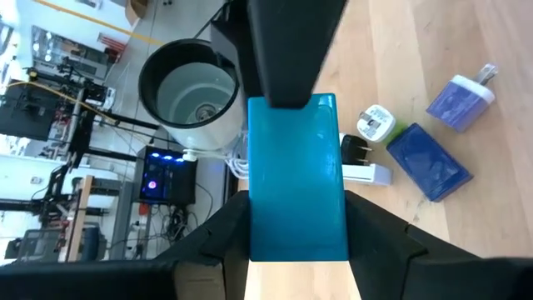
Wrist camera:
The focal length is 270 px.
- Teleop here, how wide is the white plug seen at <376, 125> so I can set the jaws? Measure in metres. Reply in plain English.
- A gripper closing on the white plug seen at <376, 125> needs an opening of about 0.030 metres.
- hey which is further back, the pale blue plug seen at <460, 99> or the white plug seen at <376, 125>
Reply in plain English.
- Comparing the white plug seen at <376, 125> and the pale blue plug seen at <460, 99>, the more distant object is the white plug.
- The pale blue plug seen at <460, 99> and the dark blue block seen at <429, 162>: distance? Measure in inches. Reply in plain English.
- The 3D distance between the pale blue plug seen at <460, 99> and the dark blue block seen at <429, 162> comes to 2.1 inches.
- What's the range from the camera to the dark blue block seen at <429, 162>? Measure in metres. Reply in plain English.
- From the viewpoint of this photo, the dark blue block seen at <429, 162> is 0.220 metres away.
